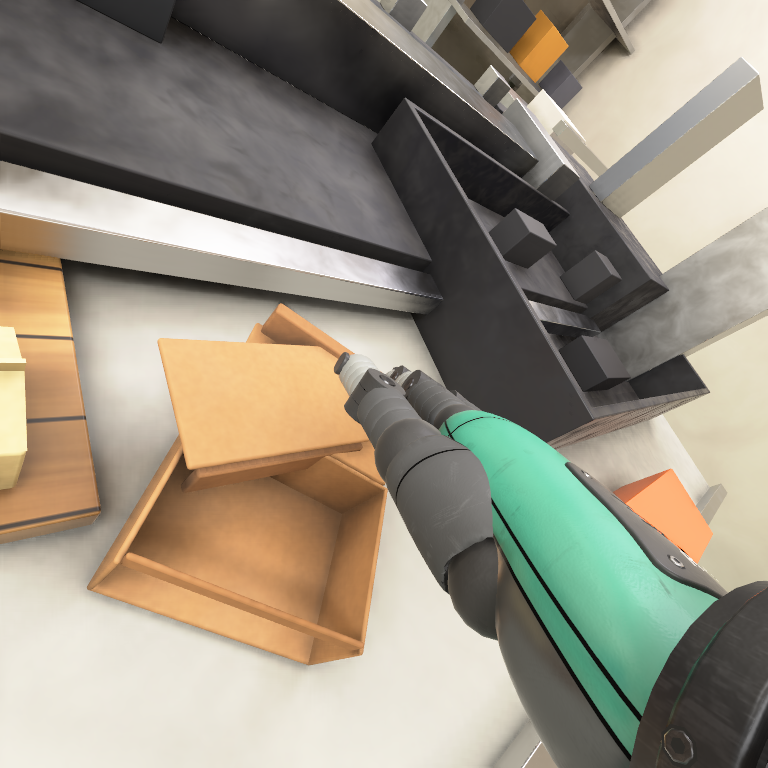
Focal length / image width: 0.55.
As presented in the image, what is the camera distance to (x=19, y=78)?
0.868ft

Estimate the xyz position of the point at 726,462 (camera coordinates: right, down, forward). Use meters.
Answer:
(1.793, 0.411, 2.279)

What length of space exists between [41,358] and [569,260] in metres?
0.94

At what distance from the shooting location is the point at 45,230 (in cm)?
24.5

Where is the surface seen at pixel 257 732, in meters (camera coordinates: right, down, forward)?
(-0.066, 0.181, 0.226)

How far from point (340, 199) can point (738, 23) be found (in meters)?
3.03

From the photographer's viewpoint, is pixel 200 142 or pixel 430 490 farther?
pixel 200 142

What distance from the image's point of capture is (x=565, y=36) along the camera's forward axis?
107.44 inches

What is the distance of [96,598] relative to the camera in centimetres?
21.2

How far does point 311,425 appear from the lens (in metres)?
0.27

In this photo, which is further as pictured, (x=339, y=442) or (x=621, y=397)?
(x=621, y=397)

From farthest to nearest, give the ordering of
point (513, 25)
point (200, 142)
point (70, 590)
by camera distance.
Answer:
1. point (513, 25)
2. point (200, 142)
3. point (70, 590)

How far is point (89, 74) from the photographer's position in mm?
305

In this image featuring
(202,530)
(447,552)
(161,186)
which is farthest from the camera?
(161,186)

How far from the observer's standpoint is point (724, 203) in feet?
7.43

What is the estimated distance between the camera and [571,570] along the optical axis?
76 mm

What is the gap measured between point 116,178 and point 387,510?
0.31m

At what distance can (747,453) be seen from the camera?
222.0 cm

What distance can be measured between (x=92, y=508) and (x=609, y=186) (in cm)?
106.0

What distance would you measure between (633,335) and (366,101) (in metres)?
0.77

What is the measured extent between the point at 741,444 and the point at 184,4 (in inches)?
110.48

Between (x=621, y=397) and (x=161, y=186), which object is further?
(x=621, y=397)

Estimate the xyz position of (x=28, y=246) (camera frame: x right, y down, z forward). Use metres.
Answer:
(-0.204, -0.079, 0.250)
